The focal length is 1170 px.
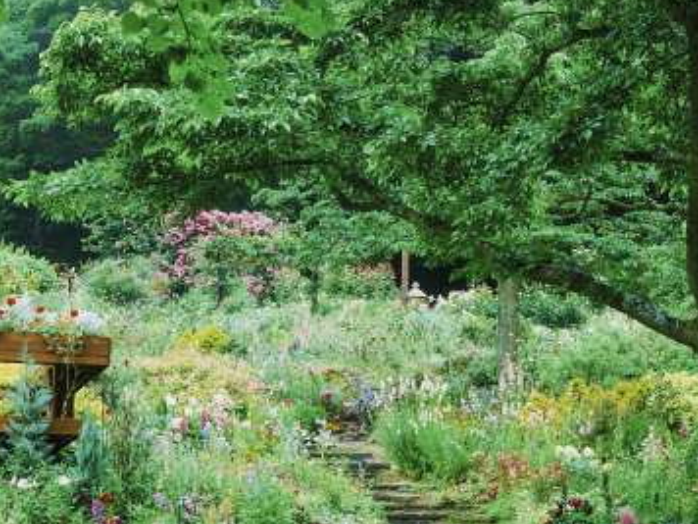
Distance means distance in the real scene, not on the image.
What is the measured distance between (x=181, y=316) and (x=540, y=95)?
12.7 metres

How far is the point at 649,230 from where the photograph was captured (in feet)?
45.6

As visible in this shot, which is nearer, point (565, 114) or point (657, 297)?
point (565, 114)

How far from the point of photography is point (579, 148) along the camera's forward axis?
6455mm

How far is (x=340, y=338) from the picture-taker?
55.9 ft

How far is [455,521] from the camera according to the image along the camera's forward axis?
9.84 meters

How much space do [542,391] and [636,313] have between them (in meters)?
7.39

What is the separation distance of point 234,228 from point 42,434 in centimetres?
1338

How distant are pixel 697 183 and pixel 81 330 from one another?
4.55 meters

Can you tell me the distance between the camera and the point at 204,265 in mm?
21597

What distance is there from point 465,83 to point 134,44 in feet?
7.92

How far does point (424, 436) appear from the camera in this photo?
445 inches

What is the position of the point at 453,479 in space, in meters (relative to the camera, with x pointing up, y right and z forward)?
(-2.03, 0.98, 10.84)

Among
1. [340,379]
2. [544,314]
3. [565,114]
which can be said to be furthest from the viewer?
[544,314]

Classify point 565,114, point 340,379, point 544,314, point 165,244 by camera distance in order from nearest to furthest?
1. point 565,114
2. point 340,379
3. point 544,314
4. point 165,244

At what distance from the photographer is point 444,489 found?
10.7 meters

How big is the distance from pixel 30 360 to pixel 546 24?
172 inches

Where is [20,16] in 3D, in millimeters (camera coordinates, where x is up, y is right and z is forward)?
(6959, -9334, 33204)

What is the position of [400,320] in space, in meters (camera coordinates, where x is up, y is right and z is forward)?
(-0.92, 0.81, 18.17)

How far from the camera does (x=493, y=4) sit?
742 cm

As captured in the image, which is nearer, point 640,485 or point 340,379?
point 640,485

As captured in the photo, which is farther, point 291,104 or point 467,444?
point 467,444

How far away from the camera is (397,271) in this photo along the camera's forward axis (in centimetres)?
2848
